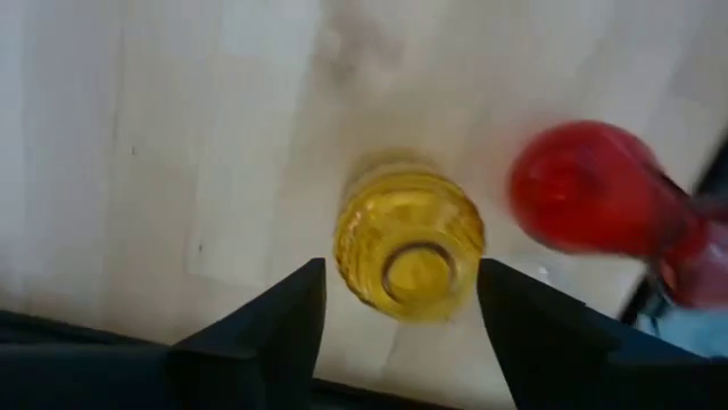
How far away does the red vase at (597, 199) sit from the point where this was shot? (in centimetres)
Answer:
15.4
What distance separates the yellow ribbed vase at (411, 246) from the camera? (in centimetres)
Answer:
13.3
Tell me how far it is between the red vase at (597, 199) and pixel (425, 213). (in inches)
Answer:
3.0
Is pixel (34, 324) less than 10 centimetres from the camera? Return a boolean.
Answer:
false
